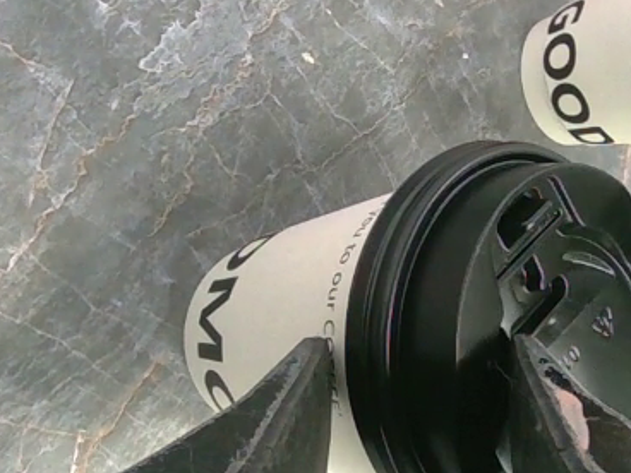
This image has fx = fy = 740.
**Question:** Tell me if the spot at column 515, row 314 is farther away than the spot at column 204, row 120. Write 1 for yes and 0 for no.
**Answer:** 0

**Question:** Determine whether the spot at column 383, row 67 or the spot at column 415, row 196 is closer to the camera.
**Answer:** the spot at column 415, row 196

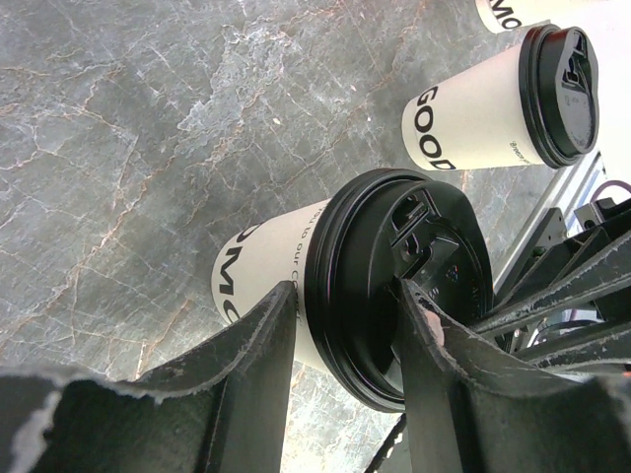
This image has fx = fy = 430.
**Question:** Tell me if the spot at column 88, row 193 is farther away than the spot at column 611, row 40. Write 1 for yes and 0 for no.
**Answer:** 0

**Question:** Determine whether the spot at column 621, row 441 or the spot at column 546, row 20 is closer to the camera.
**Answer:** the spot at column 621, row 441

